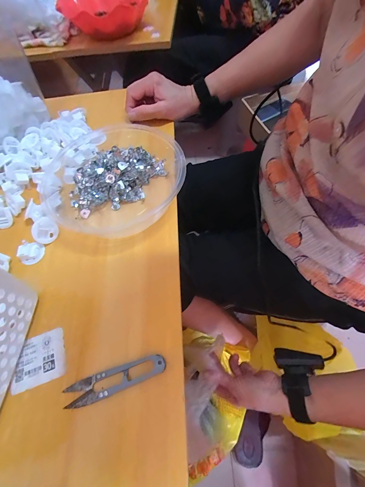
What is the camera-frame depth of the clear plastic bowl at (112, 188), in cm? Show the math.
Edge pixels: (41, 180), (184, 180)
Physical size across the view ≈ 20.7 cm
Size in the image = 184 - 41 = 143 px
Focal length ≈ 230 px
Distance = focal length * physical size / size in the image = 230 * 20.7 / 143 = 33.3 cm
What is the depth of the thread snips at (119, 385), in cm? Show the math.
Edge pixels: (63, 408), (166, 366)
Physical size across the view ≈ 10.7 cm
Size in the image = sqrt((166 - 63)^2 + (408 - 366)^2) = 111 px
Distance = focal length * physical size / size in the image = 230 * 10.7 / 111 = 22.2 cm
